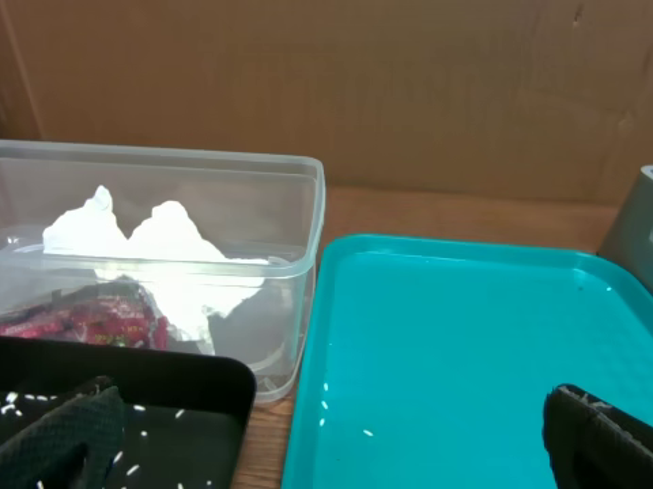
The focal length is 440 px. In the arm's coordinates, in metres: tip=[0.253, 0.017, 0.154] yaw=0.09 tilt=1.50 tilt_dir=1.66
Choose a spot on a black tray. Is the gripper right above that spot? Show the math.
Black tray: at (185, 454)
Where the gripper would land: below the image
Error right in the image: about -0.077 m
Error up in the image: about 0.096 m
Image right, in the arm's axes = (cos(yaw), sin(yaw)) = (cos(0.09), sin(0.09)) = (0.996, 0.090)
Image up, in the arm's axes = (-sin(yaw), cos(yaw)) = (-0.090, 0.996)
Move = error right * image right + error up * image up = -0.077 * (0.996, 0.090) + 0.096 * (-0.090, 0.996) = (-0.085, 0.089) m
Target = tip + move = (0.253, 0.017) + (-0.085, 0.089) = (0.168, 0.106) m
Length of the move = sqrt((-0.085)^2 + 0.089^2) = 0.123 m
Lined up (within 0.02 m)? 0.123 >= 0.02, so no
